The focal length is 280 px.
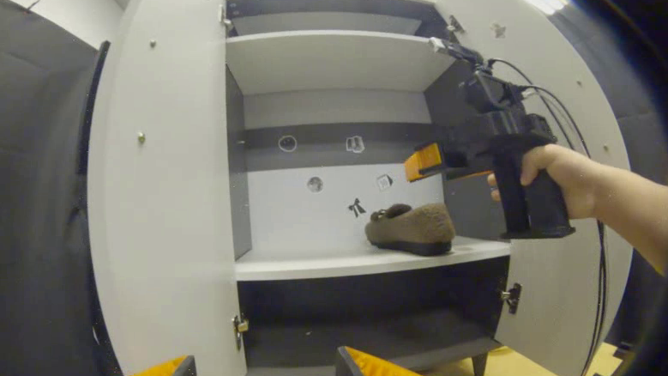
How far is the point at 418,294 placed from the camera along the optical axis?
23.84 inches

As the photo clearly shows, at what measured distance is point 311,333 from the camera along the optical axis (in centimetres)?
46.6

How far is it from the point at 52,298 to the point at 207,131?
77.1 centimetres

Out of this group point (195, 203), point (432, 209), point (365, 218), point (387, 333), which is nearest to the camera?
point (195, 203)

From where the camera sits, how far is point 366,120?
62.8 centimetres

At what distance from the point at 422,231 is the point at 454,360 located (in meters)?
0.265

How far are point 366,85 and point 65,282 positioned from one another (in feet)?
3.385

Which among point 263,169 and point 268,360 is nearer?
point 268,360

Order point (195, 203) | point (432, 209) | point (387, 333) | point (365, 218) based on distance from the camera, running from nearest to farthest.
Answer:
point (195, 203), point (432, 209), point (387, 333), point (365, 218)

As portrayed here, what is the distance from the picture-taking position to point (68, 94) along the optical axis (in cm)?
56.8

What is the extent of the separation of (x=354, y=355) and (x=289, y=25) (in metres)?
0.769

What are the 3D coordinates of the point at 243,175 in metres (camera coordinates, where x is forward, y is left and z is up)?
(0.544, 0.186, 0.031)

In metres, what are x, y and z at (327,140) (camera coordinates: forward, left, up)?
(0.608, 0.010, 0.120)

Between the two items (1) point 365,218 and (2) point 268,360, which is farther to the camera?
(1) point 365,218

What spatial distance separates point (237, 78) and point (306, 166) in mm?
290

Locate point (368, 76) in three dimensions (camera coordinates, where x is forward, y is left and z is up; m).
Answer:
(0.622, -0.099, 0.305)

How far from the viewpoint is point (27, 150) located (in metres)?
0.465

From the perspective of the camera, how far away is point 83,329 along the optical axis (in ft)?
1.397

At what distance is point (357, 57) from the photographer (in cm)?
54.4

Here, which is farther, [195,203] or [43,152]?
[43,152]

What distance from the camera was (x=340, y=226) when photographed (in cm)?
59.1

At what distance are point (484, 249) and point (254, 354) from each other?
1.384ft

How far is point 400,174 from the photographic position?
2.035ft
